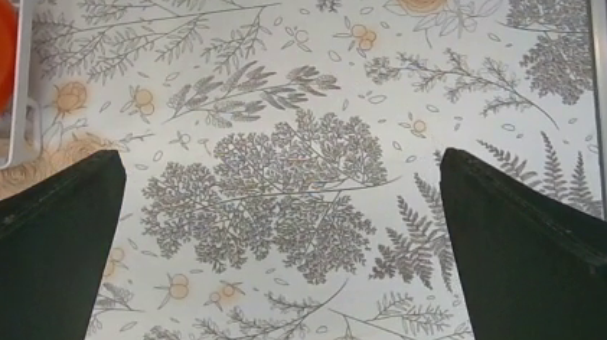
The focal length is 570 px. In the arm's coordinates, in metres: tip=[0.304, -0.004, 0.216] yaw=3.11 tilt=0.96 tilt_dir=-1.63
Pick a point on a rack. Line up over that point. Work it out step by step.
Rack: at (12, 141)
Going straight down, the gripper lands at: (269, 149)
Error right in the picture: about -0.140 m
Error up in the picture: about 0.004 m
Picture right, in the arm's axes = (cos(yaw), sin(yaw)) = (cos(3.11), sin(3.11)) = (-1.000, 0.032)
Picture up, in the arm's axes = (-sin(yaw), cos(yaw)) = (-0.032, -1.000)
Move = error right * picture right + error up * picture up = -0.140 * (-1.000, 0.032) + 0.004 * (-0.032, -1.000) = (0.140, -0.008) m
New position = tip + move = (0.304, -0.004) + (0.140, -0.008) = (0.444, -0.012) m
Length of the move = sqrt(0.140^2 + (-0.008)^2) = 0.140 m
Lined up before the move (within 0.02 m)? 0.140 >= 0.02, so no
